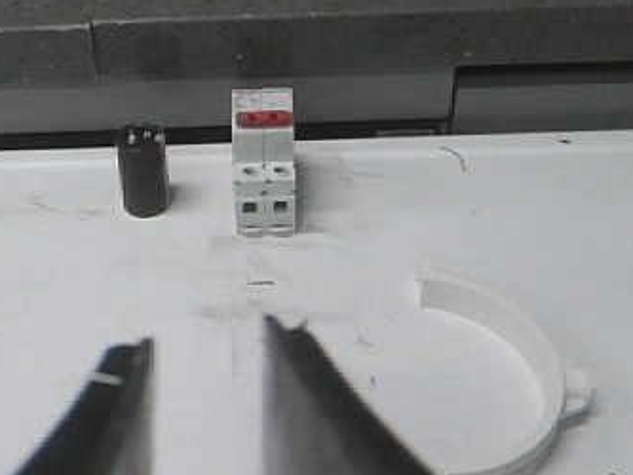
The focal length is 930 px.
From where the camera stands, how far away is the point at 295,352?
0.363 ft

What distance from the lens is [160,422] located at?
450 millimetres

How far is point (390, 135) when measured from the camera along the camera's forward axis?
24.86 inches

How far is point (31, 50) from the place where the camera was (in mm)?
557

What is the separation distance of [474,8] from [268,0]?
12.2 centimetres

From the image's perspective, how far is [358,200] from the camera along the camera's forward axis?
0.577 metres

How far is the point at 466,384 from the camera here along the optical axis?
474 mm

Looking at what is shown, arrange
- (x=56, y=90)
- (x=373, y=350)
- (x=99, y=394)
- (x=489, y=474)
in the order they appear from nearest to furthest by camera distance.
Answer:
(x=99, y=394), (x=489, y=474), (x=373, y=350), (x=56, y=90)

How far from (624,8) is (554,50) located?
44 mm

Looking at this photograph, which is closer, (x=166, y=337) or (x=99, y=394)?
(x=99, y=394)

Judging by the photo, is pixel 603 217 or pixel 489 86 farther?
pixel 489 86

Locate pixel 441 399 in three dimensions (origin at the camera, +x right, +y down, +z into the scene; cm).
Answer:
(5.8, 7.6, 46.6)

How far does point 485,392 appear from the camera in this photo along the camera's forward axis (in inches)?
18.54

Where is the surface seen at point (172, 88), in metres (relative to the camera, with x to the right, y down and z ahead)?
(-0.093, -0.097, 0.597)

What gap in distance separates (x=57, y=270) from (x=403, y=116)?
0.248 m

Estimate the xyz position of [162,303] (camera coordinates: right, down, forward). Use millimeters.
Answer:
(-84, 36, 509)

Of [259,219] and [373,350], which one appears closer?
[373,350]

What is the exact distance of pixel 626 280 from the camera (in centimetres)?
52.9

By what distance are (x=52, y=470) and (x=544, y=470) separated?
1.261ft

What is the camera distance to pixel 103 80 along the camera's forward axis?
1.904 feet

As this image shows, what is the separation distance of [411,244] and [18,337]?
22.5 centimetres

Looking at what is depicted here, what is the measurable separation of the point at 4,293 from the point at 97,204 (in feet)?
0.287

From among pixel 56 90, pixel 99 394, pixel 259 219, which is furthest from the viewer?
pixel 56 90
